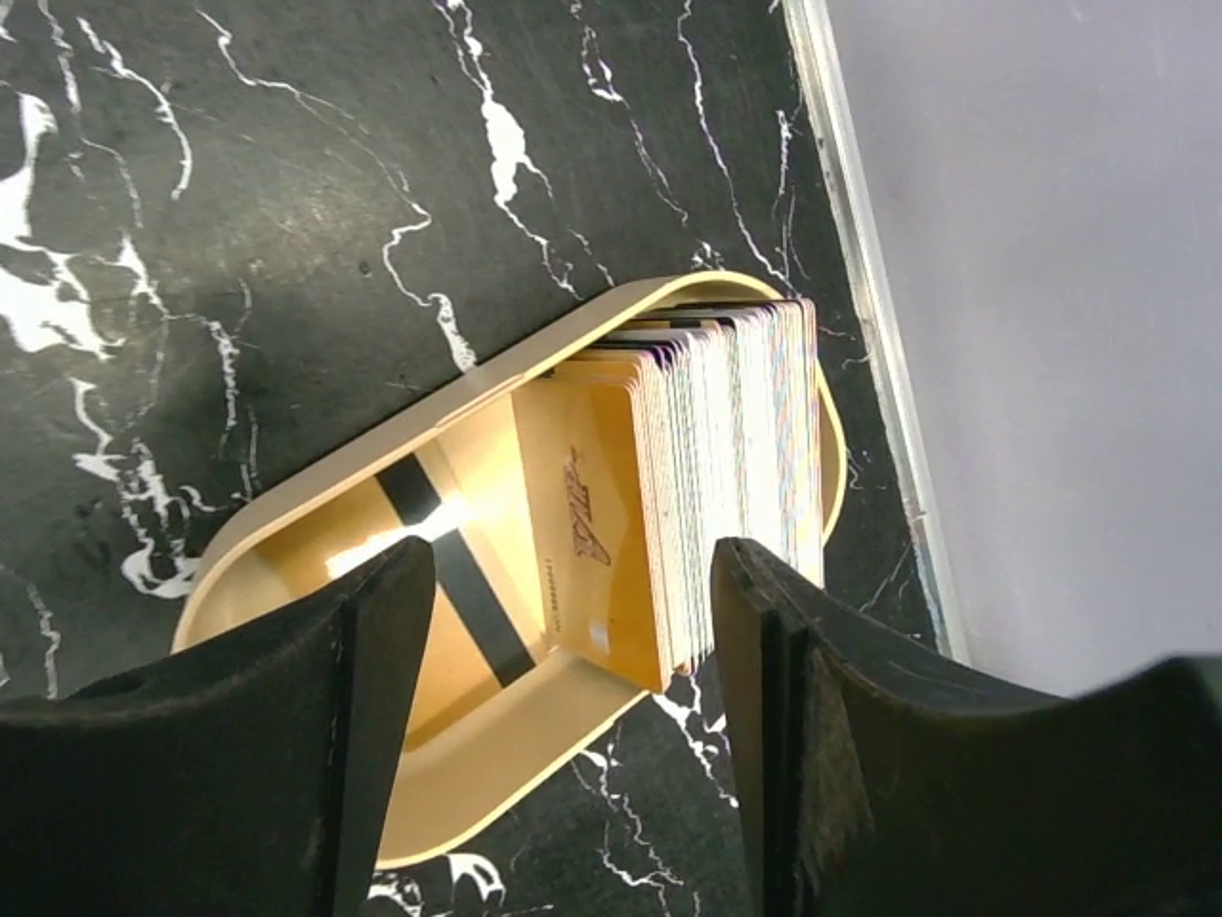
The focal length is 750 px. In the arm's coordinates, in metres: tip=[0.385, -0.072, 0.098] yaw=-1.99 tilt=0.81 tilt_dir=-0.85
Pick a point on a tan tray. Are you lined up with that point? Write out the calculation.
Tan tray: at (485, 740)
Where the gripper would land if lowered vertically: (467, 480)
Error right in the image ≈ 0.000 m
Error up in the image ≈ -0.076 m
Image right, in the arm's axes = (cos(yaw), sin(yaw)) = (cos(-1.99), sin(-1.99)) = (-0.407, -0.913)
Image up, in the arm's axes = (-sin(yaw), cos(yaw)) = (0.913, -0.407)
Move = error right × image right + error up × image up = 0.000 × (-0.407, -0.913) + (-0.076) × (0.913, -0.407) = (-0.069, 0.031) m
Target = tip + move = (0.385, -0.072) + (-0.069, 0.031) = (0.316, -0.041) m
Distance to move = √((-0.069)² + 0.031²) = 0.076 m
Lined up (within 0.02 m)? 0.076 ≥ 0.02, so no
